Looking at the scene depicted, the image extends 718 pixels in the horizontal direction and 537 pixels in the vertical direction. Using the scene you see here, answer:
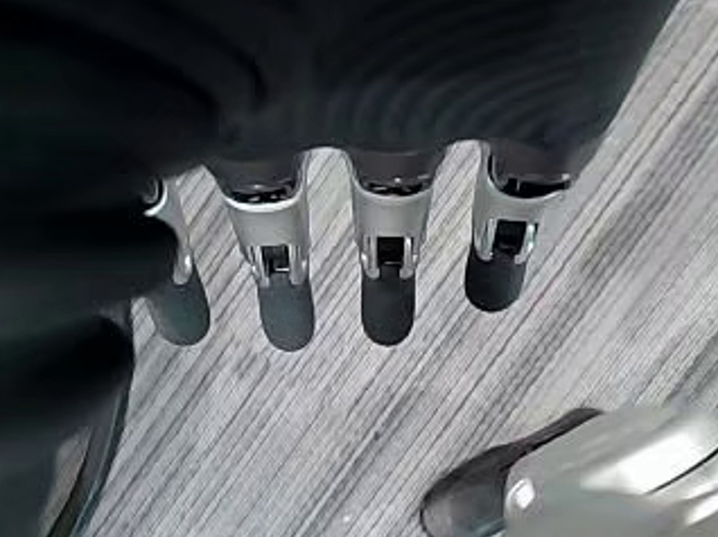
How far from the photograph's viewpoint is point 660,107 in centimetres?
59.8

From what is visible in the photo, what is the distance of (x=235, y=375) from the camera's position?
600 mm

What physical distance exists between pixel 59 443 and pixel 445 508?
0.530 metres

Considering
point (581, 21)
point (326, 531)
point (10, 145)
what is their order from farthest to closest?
point (326, 531) → point (581, 21) → point (10, 145)

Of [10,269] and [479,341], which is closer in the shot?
[10,269]

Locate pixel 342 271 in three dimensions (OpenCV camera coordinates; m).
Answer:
(-0.014, 0.004, 0.597)

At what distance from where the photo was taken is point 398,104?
8.3 cm

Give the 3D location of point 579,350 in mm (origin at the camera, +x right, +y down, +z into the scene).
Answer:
(181, 68, 582)

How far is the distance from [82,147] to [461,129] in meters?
0.051

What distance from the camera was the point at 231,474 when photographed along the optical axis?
59.4cm

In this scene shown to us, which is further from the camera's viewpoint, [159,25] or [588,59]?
[588,59]

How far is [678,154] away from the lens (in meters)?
0.593

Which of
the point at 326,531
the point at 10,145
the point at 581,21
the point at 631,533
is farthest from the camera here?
the point at 326,531

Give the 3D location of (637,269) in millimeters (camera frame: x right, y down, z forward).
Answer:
(226, 2, 584)

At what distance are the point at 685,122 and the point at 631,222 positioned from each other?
0.288ft

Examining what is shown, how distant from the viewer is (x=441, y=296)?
0.589m

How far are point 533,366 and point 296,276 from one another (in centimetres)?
44.7

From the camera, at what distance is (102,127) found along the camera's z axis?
0.054m

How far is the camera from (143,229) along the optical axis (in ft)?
0.210

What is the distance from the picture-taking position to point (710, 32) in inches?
23.80

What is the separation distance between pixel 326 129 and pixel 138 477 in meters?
0.583

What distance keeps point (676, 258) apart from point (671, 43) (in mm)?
168

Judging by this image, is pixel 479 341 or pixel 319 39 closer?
pixel 319 39
